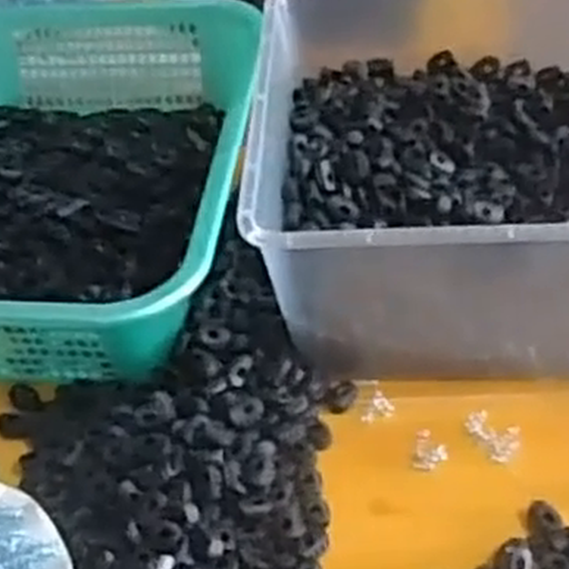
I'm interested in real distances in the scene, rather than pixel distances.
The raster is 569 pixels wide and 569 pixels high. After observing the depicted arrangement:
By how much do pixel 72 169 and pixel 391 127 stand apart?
0.260 m

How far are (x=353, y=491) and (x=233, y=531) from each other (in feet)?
0.254

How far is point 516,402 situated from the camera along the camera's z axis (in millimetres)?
659

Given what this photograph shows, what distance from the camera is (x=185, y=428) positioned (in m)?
0.610

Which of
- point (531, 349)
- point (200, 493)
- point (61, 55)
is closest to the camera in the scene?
point (200, 493)

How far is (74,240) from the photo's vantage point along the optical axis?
0.764 meters

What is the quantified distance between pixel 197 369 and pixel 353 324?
0.102 m

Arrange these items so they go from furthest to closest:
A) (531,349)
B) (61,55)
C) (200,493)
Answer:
(61,55)
(531,349)
(200,493)

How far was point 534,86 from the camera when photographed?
0.785m

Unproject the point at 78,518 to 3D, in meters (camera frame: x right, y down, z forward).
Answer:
(-0.121, 0.137, 0.590)

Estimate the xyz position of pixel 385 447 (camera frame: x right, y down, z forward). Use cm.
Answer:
(6.2, 10.1, 62.8)

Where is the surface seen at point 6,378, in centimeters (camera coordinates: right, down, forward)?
(-18.7, 6.3, 68.1)

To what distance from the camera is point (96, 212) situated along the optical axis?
0.780m

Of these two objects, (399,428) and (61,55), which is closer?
(399,428)

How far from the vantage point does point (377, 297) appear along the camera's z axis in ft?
2.110

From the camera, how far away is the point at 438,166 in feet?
2.454

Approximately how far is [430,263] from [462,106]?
0.182 m

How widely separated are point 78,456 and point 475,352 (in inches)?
10.15

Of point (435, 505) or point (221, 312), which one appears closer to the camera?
point (435, 505)

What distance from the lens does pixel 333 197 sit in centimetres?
70.3

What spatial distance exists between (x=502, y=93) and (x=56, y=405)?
1.317 ft

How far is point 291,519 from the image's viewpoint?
57.9cm
